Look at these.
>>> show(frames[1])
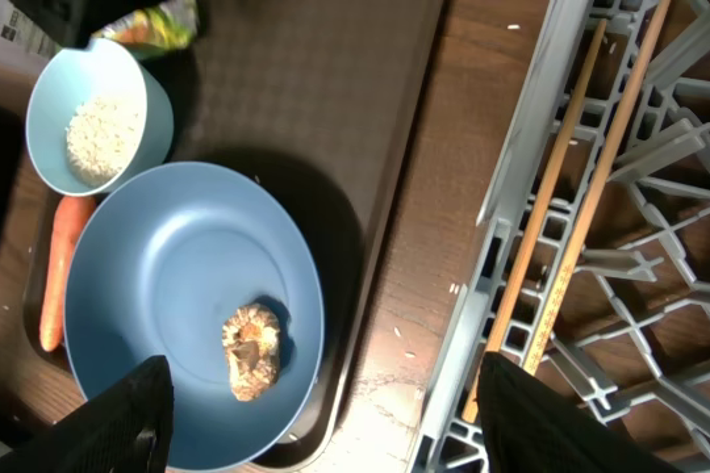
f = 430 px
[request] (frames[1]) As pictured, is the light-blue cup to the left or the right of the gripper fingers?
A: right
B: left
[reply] B: left
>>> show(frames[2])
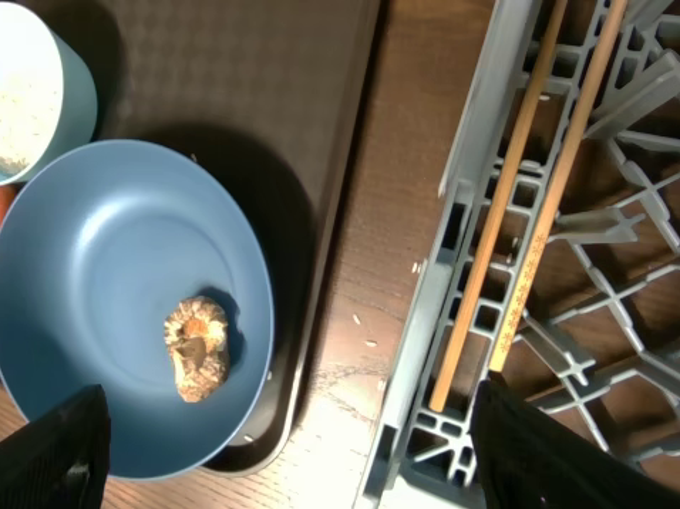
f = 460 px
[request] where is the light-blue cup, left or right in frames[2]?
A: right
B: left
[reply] B: left
